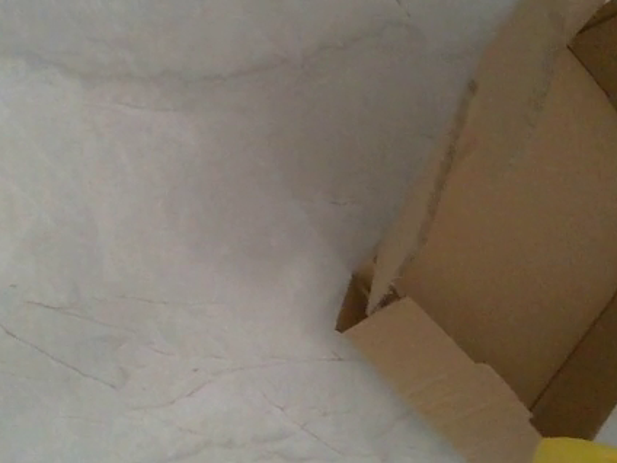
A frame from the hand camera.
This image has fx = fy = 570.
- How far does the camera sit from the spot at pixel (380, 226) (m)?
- 0.309 meters
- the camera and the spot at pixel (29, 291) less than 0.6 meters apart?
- yep
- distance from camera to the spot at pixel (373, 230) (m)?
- 0.308 meters
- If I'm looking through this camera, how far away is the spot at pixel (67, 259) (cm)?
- 24.5 centimeters
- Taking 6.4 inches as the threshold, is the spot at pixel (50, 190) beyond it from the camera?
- yep
